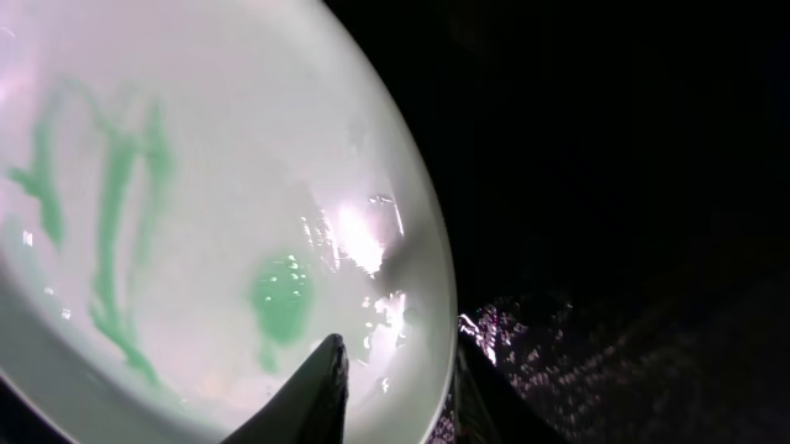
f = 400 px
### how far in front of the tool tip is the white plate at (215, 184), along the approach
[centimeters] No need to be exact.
About 4 centimeters.

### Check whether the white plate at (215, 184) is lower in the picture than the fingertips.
No.

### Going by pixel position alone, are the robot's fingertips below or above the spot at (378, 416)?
Above.

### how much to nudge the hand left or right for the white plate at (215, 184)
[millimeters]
Left by 50 millimeters.

